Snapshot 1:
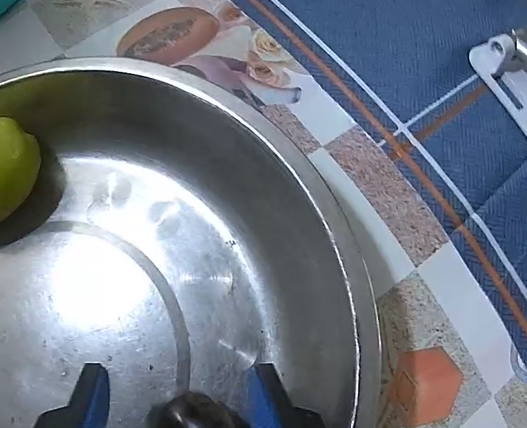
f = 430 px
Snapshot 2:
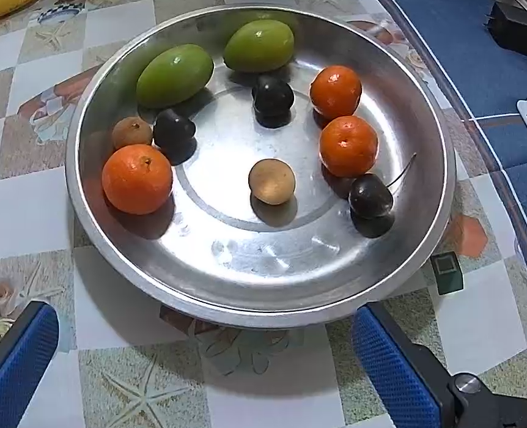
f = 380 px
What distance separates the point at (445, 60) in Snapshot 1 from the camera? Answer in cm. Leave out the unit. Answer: 19.7
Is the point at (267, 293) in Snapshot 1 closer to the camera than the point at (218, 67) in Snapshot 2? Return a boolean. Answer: True
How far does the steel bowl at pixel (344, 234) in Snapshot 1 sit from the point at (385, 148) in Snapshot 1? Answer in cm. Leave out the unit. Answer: 6.6
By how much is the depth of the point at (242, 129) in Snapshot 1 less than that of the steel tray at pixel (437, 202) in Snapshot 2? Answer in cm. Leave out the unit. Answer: 5.3
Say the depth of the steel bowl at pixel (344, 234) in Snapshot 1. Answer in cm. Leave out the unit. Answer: 12.7
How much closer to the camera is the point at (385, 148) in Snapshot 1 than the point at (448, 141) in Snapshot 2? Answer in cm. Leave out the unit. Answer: 3.3
